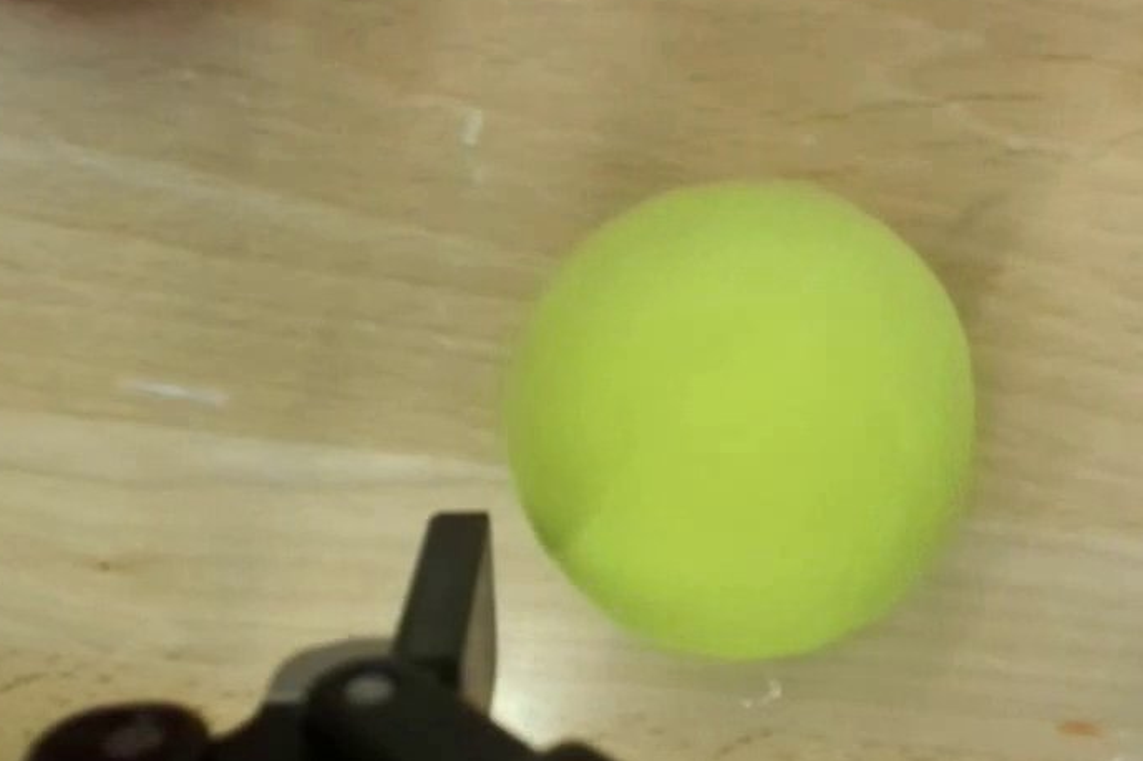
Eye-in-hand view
Let's figure out how wide the yellow ball is. Reply in plain English.
A gripper closing on the yellow ball needs an opening of about 0.056 metres.
At what distance from the camera does the yellow ball appear? Reply in plain English.
By my estimate, the yellow ball is 0.135 metres from the camera.
